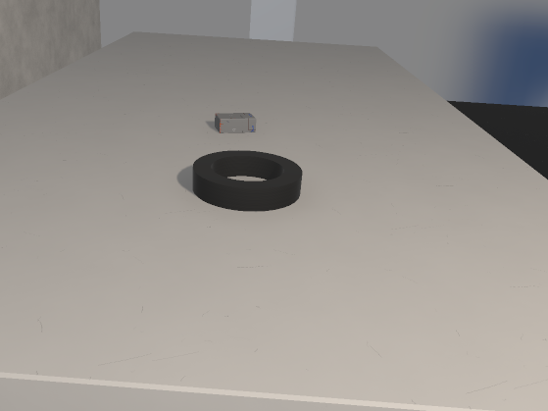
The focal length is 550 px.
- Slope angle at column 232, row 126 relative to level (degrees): 90
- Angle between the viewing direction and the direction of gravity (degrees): 66
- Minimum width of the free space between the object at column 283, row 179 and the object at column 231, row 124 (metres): 0.15
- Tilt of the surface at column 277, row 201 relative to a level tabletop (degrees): 90
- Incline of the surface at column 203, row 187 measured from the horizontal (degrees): 90
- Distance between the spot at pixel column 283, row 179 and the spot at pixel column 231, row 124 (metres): 0.24
